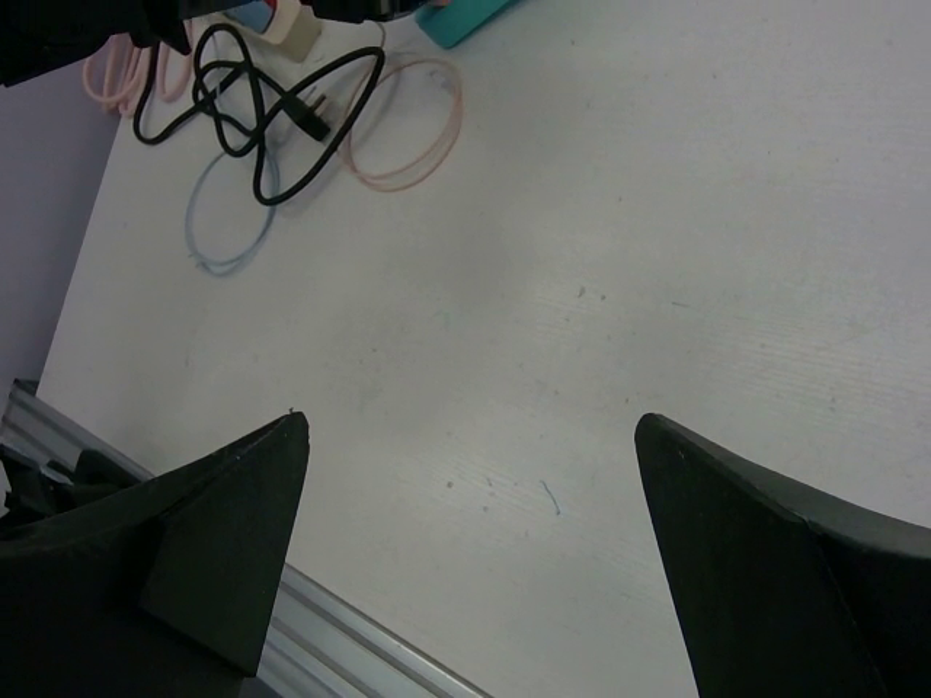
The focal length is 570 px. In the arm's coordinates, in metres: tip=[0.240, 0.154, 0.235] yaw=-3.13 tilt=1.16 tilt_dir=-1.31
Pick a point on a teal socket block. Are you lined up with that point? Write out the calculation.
Teal socket block: at (447, 25)
Where the gripper would land if lowered straight down: (655, 458)
Gap right in the picture ≈ -0.127 m
Gap up in the picture ≈ 0.330 m
Picture right, in the arm's axes = (cos(yaw), sin(yaw)) = (cos(-3.13), sin(-3.13)) = (-1.000, -0.012)
Picture up, in the arm's axes = (-sin(yaw), cos(yaw)) = (0.012, -1.000)
Move = gap right * picture right + gap up * picture up = -0.127 * (-1.000, -0.012) + 0.330 * (0.012, -1.000) = (0.131, -0.328) m
Goal = tip + move = (0.240, 0.154) + (0.131, -0.328) = (0.371, -0.174) m
Length of the move = sqrt(0.131^2 + (-0.328)^2) = 0.353 m
Lined up (within 0.02 m)? 0.353 >= 0.02, so no
